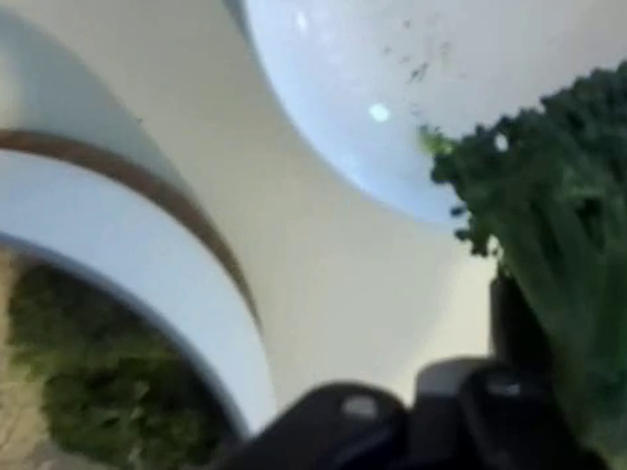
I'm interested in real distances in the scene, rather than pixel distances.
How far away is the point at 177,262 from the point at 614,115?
0.191m

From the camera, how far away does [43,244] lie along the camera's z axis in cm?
26.5

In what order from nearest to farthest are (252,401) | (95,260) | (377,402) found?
(377,402), (95,260), (252,401)

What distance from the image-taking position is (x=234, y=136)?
0.371m

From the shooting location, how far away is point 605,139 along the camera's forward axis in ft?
0.459

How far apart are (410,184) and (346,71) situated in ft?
0.158

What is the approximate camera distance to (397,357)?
0.401 meters

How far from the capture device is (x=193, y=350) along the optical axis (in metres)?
0.269

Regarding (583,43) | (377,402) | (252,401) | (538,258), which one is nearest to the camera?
(377,402)

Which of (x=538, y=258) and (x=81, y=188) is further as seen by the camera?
(x=81, y=188)

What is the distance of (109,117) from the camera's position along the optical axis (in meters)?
0.367

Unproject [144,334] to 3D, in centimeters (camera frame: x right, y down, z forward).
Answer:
(-5.9, 3.5, 35.4)

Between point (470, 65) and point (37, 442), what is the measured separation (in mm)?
220

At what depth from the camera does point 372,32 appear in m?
0.354

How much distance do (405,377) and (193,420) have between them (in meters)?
0.096

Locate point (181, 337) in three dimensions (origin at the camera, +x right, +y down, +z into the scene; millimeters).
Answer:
(-35, 28, 270)

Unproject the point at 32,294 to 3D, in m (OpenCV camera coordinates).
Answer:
(-0.098, 0.021, 0.358)

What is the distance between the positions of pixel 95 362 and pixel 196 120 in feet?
0.312

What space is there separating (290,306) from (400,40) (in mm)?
113

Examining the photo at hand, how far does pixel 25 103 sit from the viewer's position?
36.4cm

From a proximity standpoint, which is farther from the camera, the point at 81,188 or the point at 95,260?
the point at 81,188

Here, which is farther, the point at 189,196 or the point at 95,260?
the point at 189,196

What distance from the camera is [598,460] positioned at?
0.101m
